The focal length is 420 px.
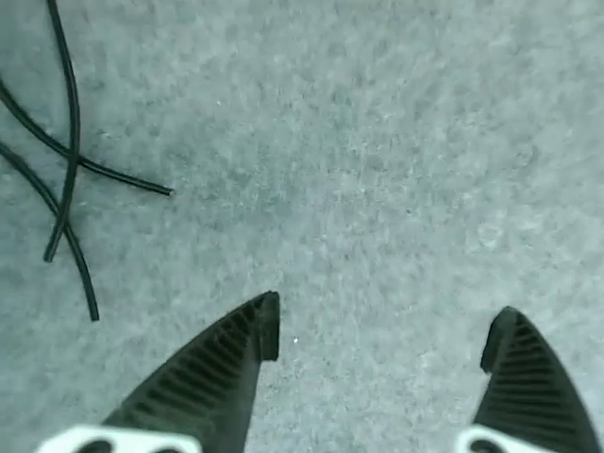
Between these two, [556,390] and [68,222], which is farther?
[68,222]

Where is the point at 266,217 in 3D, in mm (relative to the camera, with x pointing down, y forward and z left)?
(-5, 204, 22)

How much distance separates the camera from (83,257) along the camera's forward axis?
0.202m

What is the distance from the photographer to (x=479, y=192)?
0.207 metres

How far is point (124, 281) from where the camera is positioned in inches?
8.12

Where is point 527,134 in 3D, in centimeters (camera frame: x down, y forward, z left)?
(-4.4, 20.4, -10.2)

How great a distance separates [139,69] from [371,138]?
0.110m

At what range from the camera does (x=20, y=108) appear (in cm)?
19.3

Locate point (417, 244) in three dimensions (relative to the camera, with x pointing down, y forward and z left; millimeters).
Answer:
(9, 209, -51)

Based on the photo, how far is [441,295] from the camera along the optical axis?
21.4 cm

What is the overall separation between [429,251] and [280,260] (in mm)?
74

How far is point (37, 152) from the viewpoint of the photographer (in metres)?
0.197

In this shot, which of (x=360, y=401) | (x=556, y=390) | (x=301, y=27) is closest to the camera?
(x=556, y=390)

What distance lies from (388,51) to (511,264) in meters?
0.120

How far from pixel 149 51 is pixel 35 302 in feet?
0.429

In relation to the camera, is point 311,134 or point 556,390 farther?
point 311,134

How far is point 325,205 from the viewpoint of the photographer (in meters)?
0.204

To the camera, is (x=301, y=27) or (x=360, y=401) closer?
(x=301, y=27)

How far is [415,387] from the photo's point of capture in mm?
220

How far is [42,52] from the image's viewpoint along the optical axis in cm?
19.0

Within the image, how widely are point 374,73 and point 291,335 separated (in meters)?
0.133

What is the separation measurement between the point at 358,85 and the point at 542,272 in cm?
13.0

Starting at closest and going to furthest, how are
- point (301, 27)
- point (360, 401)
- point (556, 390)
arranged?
point (556, 390) < point (301, 27) < point (360, 401)
